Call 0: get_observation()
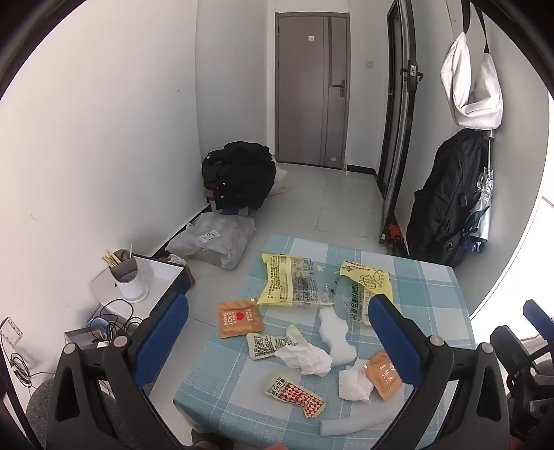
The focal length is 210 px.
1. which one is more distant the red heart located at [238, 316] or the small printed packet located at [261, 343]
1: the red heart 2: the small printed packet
1
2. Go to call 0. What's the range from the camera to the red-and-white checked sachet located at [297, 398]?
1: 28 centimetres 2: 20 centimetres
2
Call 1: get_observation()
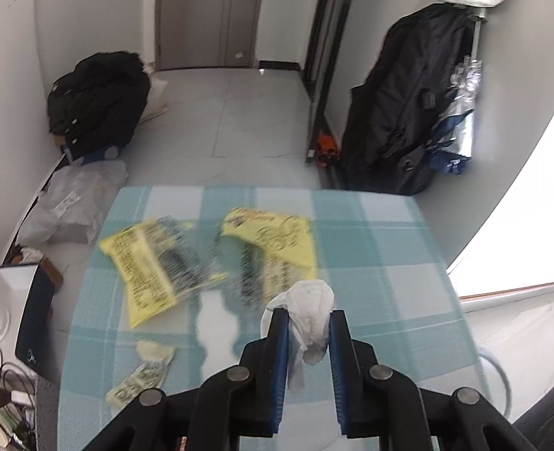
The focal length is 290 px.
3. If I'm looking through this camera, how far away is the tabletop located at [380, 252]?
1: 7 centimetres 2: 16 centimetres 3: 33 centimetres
3
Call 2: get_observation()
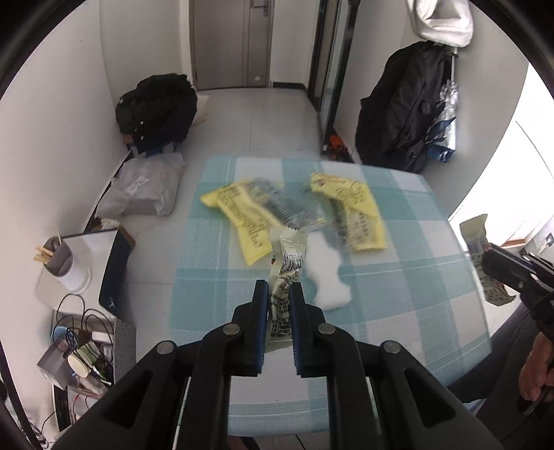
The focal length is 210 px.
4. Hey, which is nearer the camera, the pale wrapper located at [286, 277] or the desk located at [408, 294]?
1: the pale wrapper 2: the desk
1
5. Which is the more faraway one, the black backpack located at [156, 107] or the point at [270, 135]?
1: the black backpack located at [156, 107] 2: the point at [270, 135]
2
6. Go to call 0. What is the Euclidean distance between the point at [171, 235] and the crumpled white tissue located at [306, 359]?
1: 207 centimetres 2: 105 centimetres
2
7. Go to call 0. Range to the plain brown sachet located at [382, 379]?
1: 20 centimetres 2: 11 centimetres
1
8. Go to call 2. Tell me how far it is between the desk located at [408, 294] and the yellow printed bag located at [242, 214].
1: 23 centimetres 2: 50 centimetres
1
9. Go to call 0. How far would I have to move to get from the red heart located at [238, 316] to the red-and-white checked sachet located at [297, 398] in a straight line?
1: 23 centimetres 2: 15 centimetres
2
